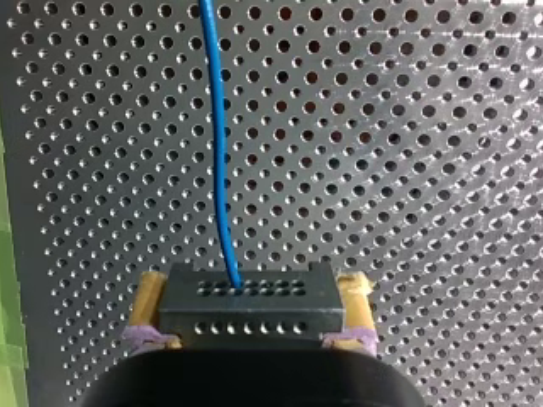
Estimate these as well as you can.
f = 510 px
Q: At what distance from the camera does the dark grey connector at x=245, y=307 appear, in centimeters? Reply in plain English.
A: In camera coordinates, the dark grey connector at x=245, y=307 has a depth of 11.2 cm.
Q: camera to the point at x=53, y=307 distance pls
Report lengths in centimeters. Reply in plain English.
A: Measured from the camera, the point at x=53, y=307 is 44.4 cm away.
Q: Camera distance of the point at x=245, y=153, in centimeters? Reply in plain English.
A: In camera coordinates, the point at x=245, y=153 has a depth of 37.7 cm.
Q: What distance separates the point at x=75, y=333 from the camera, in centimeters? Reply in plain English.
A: Measured from the camera, the point at x=75, y=333 is 45.2 cm away.
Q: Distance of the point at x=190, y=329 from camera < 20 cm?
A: Yes.
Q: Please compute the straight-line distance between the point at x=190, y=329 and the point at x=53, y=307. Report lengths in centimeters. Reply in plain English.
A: The real-world distance between the point at x=190, y=329 and the point at x=53, y=307 is approximately 38.0 cm.
